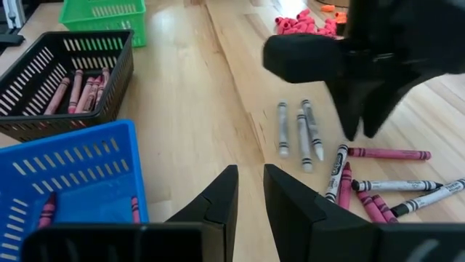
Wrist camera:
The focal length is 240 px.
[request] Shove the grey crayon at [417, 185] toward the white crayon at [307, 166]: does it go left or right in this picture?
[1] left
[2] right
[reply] [1] left
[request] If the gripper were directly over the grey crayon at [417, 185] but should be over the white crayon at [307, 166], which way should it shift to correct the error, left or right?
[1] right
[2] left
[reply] [2] left
